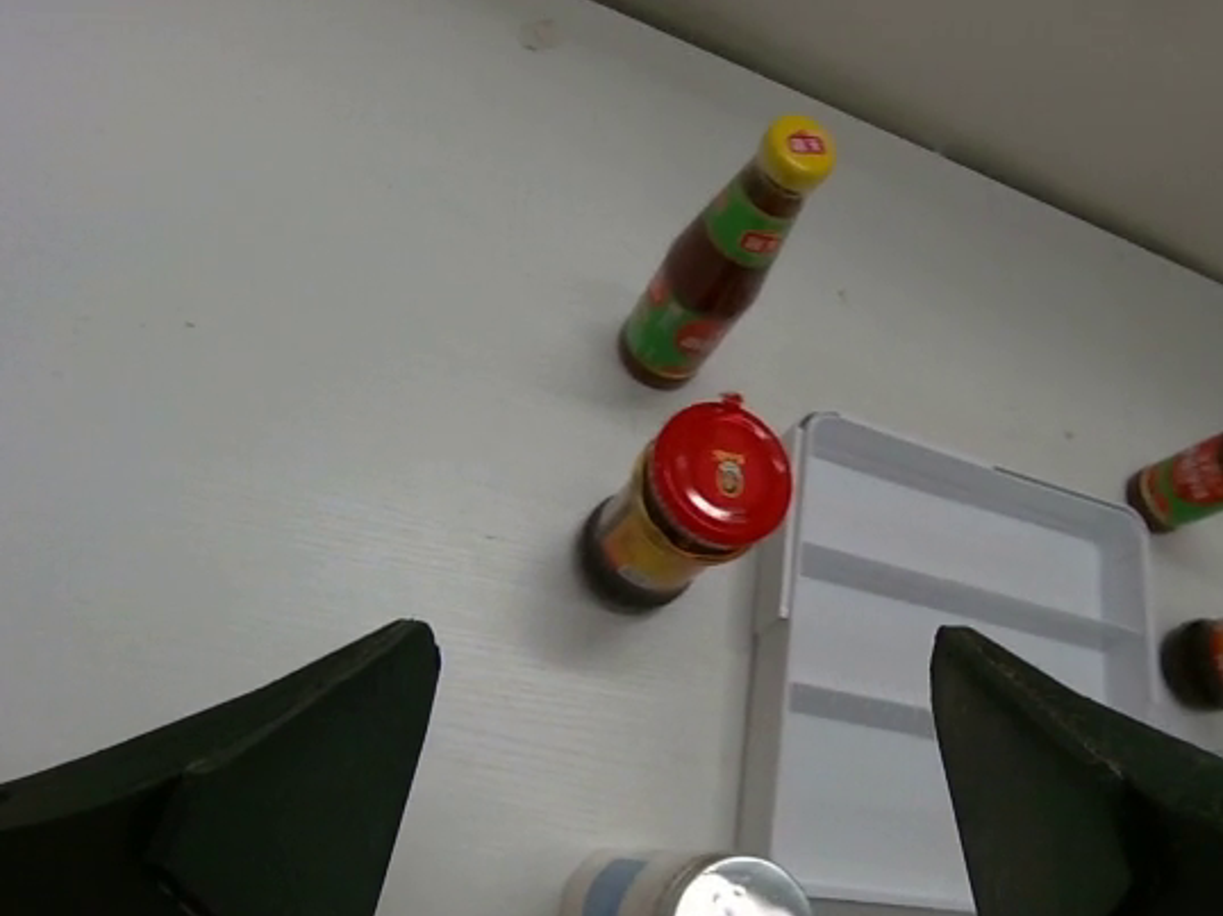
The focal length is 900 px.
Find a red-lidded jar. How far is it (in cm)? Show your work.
Location: (710, 489)
Edge pixels: (641, 454), (721, 562)
Apparent span = √((721 − 641)² + (562 − 454)²) = 134 px
Physical span ≈ 5.8 cm
Distance = focal length × physical span / apparent span = 900 × 5.8 / 134 = 39.0 cm
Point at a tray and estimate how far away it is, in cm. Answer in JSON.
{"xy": [905, 539], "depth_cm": 57.0}
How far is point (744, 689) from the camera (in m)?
0.502
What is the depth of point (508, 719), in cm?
44.7
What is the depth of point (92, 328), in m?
0.427
